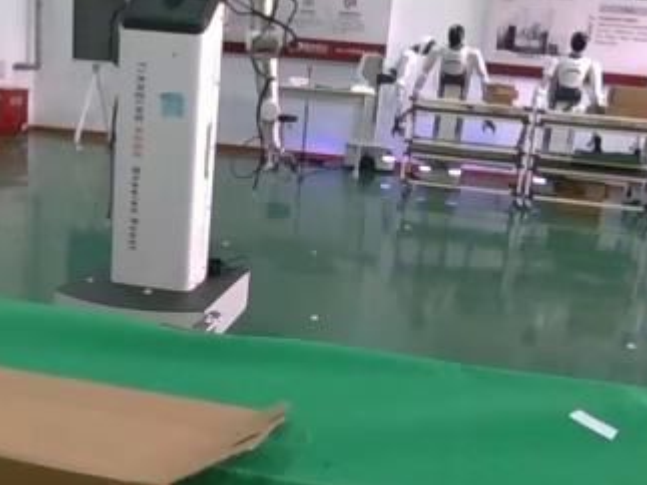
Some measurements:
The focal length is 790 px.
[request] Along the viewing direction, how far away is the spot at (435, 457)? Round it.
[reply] approx. 23 inches
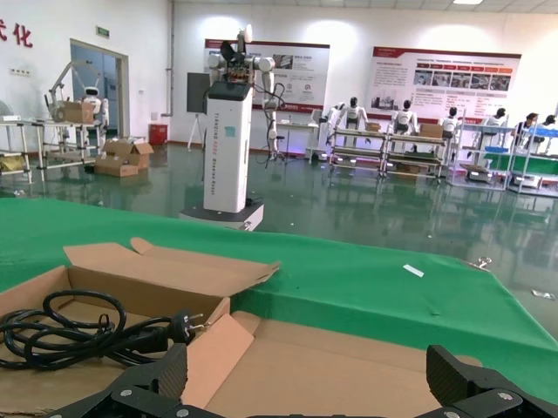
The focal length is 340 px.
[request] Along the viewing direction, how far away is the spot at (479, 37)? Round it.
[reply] approx. 225 inches
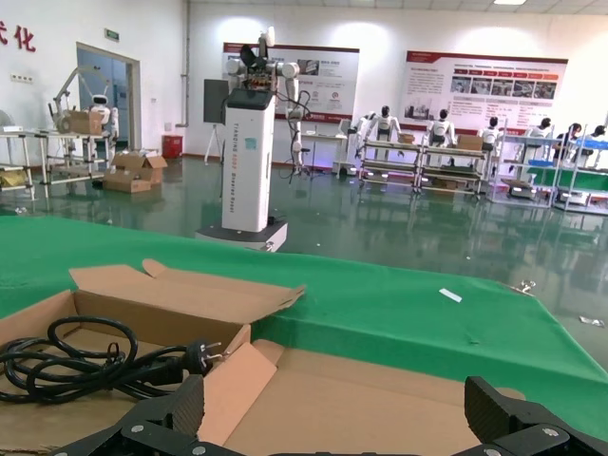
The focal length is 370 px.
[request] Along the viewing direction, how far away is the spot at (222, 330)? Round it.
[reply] approx. 18 inches
